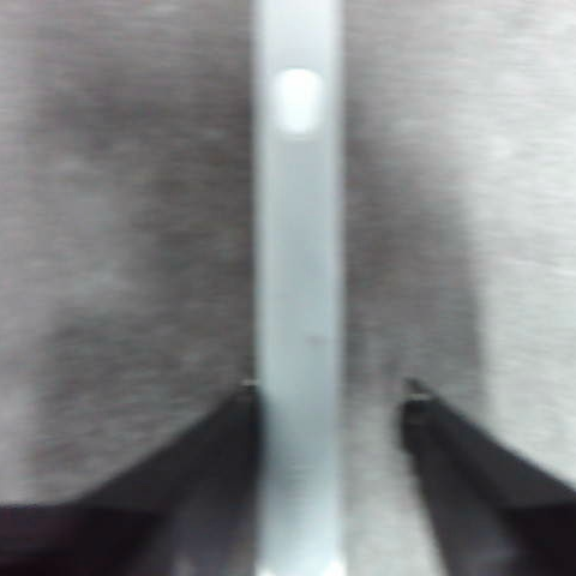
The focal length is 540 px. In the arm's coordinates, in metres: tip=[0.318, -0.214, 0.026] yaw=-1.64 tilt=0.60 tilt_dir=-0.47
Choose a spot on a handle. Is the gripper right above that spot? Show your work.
Handle: pixel (297, 240)
Where the gripper would land: (337, 419)
Gap right in the image ≈ -0.011 m
Gap up in the image ≈ 0.040 m
Image right, in the arm's axes = (cos(yaw), sin(yaw)) = (cos(-1.64), sin(-1.64)) = (-0.069, -0.998)
Image up, in the arm's axes = (-sin(yaw), cos(yaw)) = (0.998, -0.069)
Move = gap right * image right + gap up * image up = -0.011 * (-0.069, -0.998) + 0.040 * (0.998, -0.069) = (0.041, 0.008) m
Goal = tip + move = (0.318, -0.214) + (0.041, 0.008) = (0.359, -0.206) m
Length of the move = sqrt(0.041^2 + 0.008^2) = 0.042 m
Lined up (within 0.02 m)? 0.042 >= 0.02, so no
